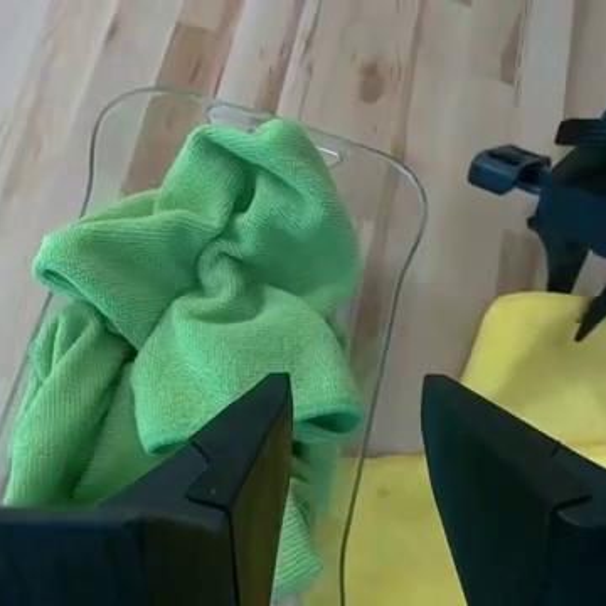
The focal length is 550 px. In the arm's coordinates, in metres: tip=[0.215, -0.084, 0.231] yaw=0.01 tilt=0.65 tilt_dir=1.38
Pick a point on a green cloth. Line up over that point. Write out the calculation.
Green cloth: at (202, 275)
Where the gripper would land: (272, 448)
Gap right in the image ≈ -0.043 m
Gap up in the image ≈ 0.080 m
Image right, in the arm's axes = (cos(yaw), sin(yaw)) = (cos(0.01), sin(0.01)) = (1.000, 0.010)
Image up, in the arm's axes = (-sin(yaw), cos(yaw)) = (-0.010, 1.000)
Move = gap right × image right + gap up × image up = -0.043 × (1.000, 0.010) + 0.080 × (-0.010, 1.000) = (-0.044, 0.080) m
Target = tip + move = (0.215, -0.084) + (-0.044, 0.080) = (0.171, -0.004) m
Distance to move = √((-0.044)² + 0.080²) = 0.091 m
Already lined up (within 0.02 m)? 0.091 ≥ 0.02, so no
